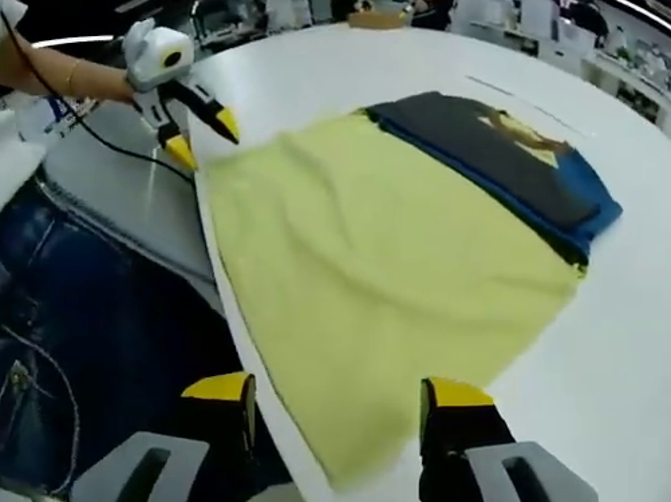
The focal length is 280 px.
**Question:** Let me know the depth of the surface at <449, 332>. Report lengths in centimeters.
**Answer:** ~16.5 cm.

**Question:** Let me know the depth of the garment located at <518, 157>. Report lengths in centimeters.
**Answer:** ~26.9 cm.

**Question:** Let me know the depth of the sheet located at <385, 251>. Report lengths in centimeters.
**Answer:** ~21.3 cm.

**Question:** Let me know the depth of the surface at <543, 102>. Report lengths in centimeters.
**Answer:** ~39.6 cm.

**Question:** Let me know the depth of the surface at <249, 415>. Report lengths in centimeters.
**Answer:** ~8.2 cm.

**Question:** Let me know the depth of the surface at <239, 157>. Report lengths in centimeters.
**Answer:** ~34.1 cm.

